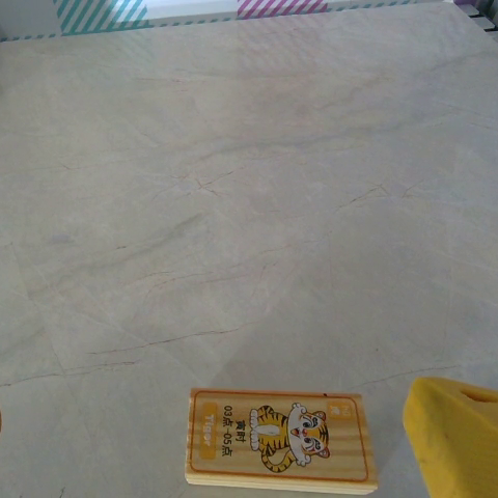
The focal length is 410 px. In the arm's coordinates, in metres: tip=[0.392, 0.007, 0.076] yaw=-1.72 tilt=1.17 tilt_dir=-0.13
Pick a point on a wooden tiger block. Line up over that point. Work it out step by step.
Wooden tiger block: at (280, 451)
Going straight down, the gripper lands at: (209, 463)
Gap right in the picture ~ 0.023 m
Gap up in the picture ~ 0.002 m
Picture right, in the arm's axes = (cos(yaw), sin(yaw)) = (cos(-1.72), sin(-1.72)) = (-0.149, -0.989)
Picture up, in the arm's axes = (-sin(yaw), cos(yaw)) = (0.989, -0.149)
Move = gap right * picture right + gap up * picture up = 0.023 * (-0.149, -0.989) + 0.002 * (0.989, -0.149) = (-0.001, -0.023) m
Target = tip + move = (0.392, 0.007) + (-0.001, -0.023) = (0.391, -0.016) m
Length of the move = sqrt((-0.001)**2 + (-0.023)**2) = 0.023 m
Lined up to begin with (within 0.02 m)? 0.023 >= 0.02, so no
